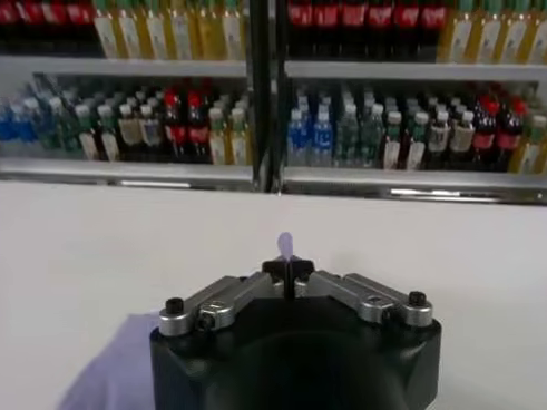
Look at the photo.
depth of point column 464, row 162 Estimated at 113.4 cm.
Under 200 cm from the camera, point column 490, row 109? yes
Tell me the distance from the viewpoint to point column 51, row 31. Its depth is about 110.2 cm.
Is point column 143, row 393 farther from the camera than point column 227, row 179, or is it the other way around? Point column 227, row 179 is more distant.
What is the distance between the camera and point column 181, row 290? Point column 181, row 290 sits about 25.5 cm away.
Distance between point column 467, row 187 and point column 143, row 393 please 112.0 cm
What's the depth to point column 467, row 187? 108.8 cm or so.
